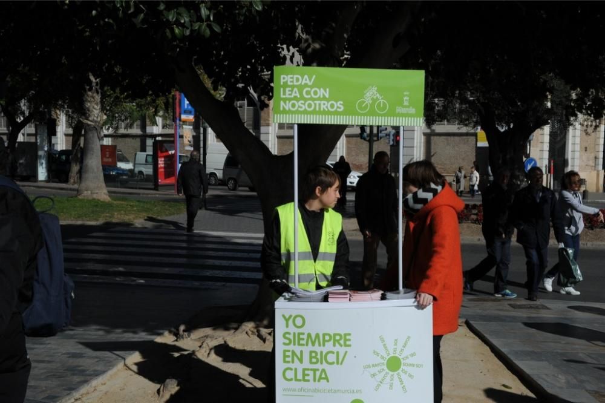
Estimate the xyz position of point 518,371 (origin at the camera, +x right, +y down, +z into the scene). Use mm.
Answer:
(1742, 1371, 6180)

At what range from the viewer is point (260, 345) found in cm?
675

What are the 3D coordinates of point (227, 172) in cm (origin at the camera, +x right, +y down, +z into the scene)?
(-393, -151, 4025)

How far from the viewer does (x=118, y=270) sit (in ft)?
40.5

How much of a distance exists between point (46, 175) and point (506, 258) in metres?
35.2

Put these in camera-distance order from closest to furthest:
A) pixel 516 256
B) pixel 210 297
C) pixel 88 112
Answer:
pixel 210 297 → pixel 516 256 → pixel 88 112

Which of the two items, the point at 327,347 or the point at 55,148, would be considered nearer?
the point at 327,347

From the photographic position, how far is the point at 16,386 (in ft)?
9.28

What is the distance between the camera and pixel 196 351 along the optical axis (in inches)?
258

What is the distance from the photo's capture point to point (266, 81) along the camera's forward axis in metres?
9.47

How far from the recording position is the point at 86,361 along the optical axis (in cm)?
638

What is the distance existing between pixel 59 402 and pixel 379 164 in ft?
20.8

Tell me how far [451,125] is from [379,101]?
1636 inches

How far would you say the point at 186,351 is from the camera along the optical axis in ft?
22.3

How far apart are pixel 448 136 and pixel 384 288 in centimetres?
4181

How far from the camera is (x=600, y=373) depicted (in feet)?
20.3

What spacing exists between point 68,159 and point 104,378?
3875 centimetres

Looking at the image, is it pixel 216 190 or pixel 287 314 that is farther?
pixel 216 190

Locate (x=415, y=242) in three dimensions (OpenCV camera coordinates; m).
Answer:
(0.72, 0.26, 4.88)

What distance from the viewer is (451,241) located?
15.3ft

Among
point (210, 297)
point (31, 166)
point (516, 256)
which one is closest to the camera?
point (210, 297)

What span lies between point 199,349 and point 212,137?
149 feet

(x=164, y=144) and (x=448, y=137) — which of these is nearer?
(x=164, y=144)
